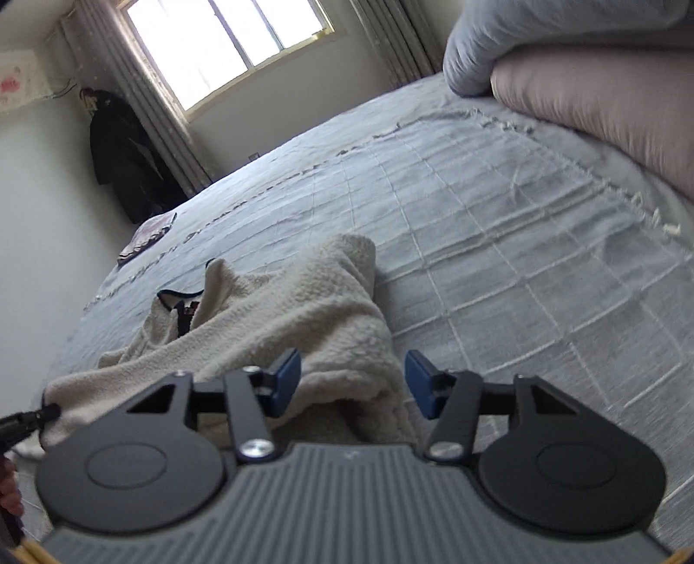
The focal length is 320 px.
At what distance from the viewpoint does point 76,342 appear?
72.3 centimetres

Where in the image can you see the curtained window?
(225,47)

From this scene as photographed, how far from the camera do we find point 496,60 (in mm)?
479

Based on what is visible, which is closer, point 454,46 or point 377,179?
point 377,179

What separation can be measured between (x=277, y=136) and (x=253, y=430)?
2.52 metres

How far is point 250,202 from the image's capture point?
79.5 centimetres

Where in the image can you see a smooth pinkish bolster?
(606,109)

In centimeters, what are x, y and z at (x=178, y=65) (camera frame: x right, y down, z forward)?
(-136.3, -171.2, 185.9)

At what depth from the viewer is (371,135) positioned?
782 millimetres

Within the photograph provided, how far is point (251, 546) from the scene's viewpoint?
0.108 feet

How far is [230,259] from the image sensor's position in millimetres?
565

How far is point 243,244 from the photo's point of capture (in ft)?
1.94

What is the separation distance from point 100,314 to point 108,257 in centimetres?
134.0

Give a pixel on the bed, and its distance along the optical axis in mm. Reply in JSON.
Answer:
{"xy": [498, 225], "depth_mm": 308}

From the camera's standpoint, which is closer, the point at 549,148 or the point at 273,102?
the point at 549,148

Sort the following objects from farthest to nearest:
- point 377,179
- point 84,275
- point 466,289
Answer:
1. point 84,275
2. point 377,179
3. point 466,289

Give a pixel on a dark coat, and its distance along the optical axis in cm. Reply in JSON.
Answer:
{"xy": [126, 161], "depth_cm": 182.6}

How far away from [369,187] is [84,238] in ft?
6.92

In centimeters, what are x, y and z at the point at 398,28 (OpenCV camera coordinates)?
(33.0, -174.9, 170.8)

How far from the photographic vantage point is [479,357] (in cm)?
21.3

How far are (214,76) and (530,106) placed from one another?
2454 mm
